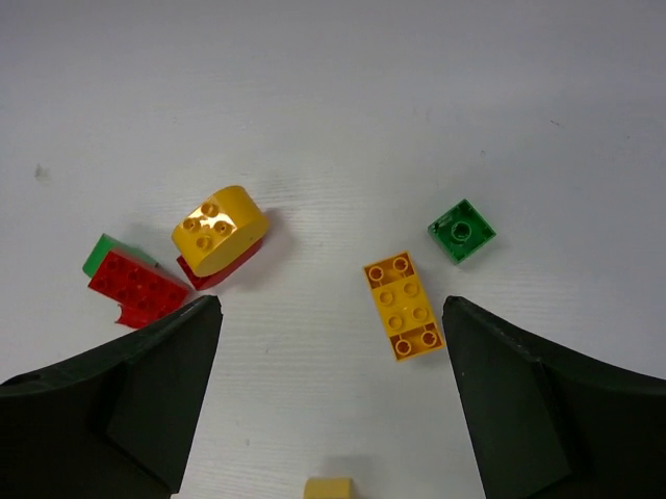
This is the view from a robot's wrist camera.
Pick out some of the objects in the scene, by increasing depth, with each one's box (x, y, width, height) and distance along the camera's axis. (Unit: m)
1. yellow toy brick: [364, 252, 80, 109]; 0.250 m
2. yellow toy brick: [172, 186, 96, 92]; 0.265 m
3. green toy brick: [428, 200, 68, 64]; 0.275 m
4. red toy brick: [88, 248, 101, 75]; 0.296 m
5. red toy brick: [177, 238, 86, 52]; 0.306 m
6. green toy brick: [82, 234, 75, 45]; 0.314 m
7. red toy brick: [116, 304, 40, 25]; 0.322 m

